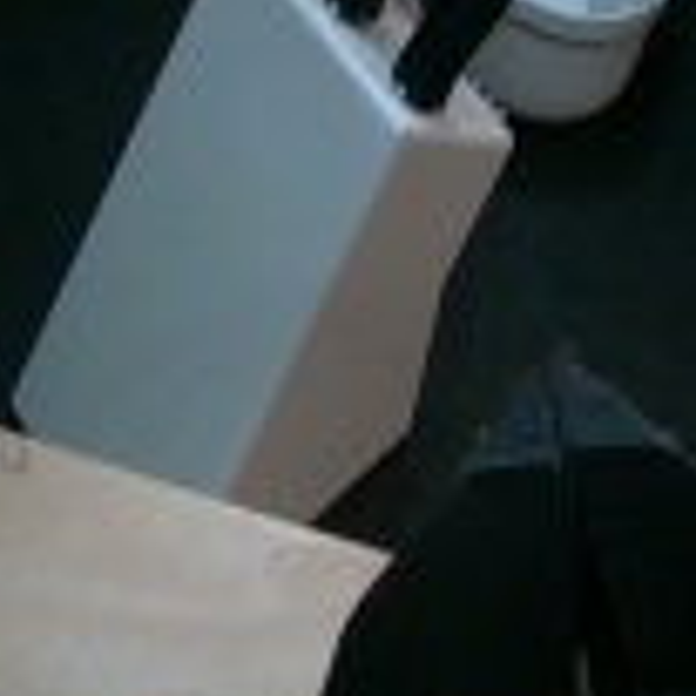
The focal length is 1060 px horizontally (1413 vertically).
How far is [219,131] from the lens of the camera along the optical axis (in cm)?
28.6

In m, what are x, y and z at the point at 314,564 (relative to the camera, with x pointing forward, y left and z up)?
(0.227, 0.006, -0.033)

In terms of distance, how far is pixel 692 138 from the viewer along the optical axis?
469 mm

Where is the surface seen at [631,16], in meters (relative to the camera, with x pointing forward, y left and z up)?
(0.420, -0.116, 0.102)

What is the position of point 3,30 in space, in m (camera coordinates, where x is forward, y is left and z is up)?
(0.438, 0.133, 0.094)

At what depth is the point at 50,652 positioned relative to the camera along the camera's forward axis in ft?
0.70

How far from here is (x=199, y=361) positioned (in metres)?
0.29

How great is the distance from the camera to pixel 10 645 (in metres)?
0.21

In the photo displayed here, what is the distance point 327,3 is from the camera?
0.27 m

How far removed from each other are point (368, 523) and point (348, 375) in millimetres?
67

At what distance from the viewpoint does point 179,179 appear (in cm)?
29.5

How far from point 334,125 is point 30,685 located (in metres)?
0.12

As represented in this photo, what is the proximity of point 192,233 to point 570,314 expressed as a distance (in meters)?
0.18

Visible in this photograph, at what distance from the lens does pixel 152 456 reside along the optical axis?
0.30 meters

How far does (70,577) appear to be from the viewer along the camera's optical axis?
0.721 feet
